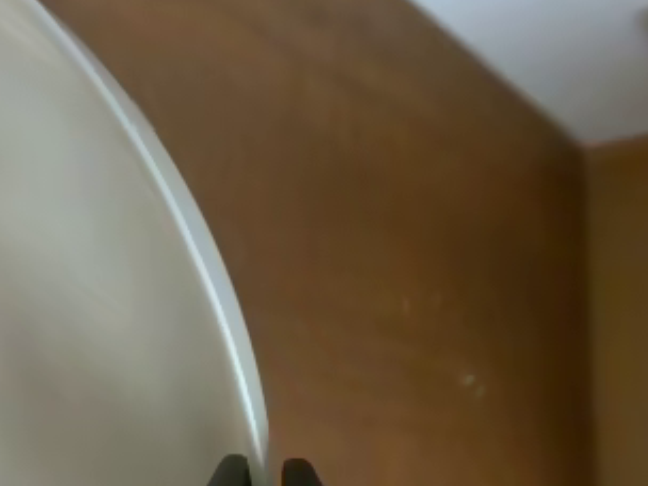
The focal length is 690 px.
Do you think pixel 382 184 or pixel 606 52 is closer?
pixel 382 184

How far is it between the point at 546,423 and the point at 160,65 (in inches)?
19.38

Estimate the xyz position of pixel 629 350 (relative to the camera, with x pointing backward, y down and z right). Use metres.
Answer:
(-0.750, 0.112, 0.316)

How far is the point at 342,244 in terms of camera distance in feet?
1.501

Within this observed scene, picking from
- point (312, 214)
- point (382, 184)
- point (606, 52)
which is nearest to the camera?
point (312, 214)

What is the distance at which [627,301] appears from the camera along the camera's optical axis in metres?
0.762

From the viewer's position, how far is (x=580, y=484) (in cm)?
70.0

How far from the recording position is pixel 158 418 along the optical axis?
113mm

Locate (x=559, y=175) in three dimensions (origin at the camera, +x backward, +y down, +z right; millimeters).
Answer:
(-763, -72, 249)

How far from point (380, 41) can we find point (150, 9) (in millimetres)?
216

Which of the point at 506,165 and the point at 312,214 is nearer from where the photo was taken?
the point at 312,214

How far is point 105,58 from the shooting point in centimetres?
33.1

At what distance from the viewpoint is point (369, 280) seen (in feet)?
1.561

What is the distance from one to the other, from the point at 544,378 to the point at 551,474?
0.283 ft

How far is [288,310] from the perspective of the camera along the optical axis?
0.409 m

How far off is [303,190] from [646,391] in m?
0.487

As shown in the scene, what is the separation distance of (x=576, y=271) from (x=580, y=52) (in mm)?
240

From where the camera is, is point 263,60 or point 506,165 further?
point 506,165

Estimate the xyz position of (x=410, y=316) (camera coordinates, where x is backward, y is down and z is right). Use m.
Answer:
(-0.507, 0.053, 0.061)

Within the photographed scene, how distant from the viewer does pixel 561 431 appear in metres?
0.681

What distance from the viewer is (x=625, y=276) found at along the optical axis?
0.769 meters

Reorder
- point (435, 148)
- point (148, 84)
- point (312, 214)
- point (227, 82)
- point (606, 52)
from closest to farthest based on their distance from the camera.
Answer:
point (148, 84) → point (227, 82) → point (312, 214) → point (435, 148) → point (606, 52)

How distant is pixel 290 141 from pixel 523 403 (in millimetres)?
343
